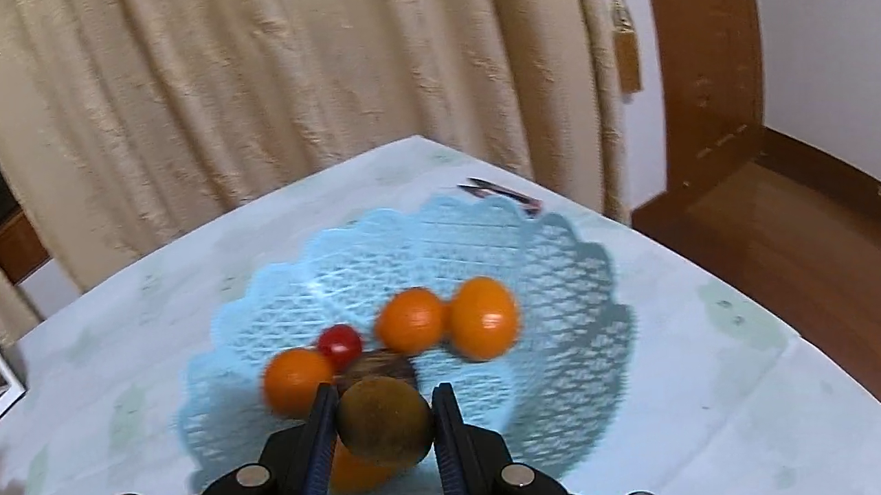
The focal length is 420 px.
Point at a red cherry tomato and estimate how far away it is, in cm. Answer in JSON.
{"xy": [341, 344], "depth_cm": 23.0}
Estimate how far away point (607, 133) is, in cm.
79.3
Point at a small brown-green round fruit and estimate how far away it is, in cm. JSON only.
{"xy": [383, 422], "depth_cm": 10.6}
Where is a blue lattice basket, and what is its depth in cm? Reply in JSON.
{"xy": [551, 394], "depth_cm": 17.2}
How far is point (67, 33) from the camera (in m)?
0.40
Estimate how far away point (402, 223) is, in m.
0.27
